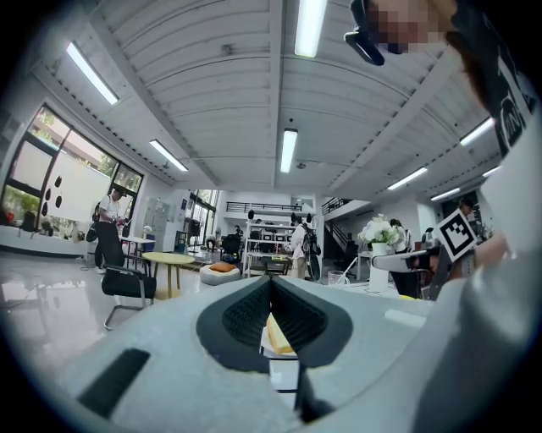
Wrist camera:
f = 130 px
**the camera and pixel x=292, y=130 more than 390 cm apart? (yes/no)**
no

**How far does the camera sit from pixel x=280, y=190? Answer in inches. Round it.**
163 in

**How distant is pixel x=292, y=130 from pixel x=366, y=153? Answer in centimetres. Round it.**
177 cm

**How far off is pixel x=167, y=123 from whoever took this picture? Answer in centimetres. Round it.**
161 cm

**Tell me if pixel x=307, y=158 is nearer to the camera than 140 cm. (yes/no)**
no

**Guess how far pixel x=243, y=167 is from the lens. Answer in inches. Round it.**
130 in

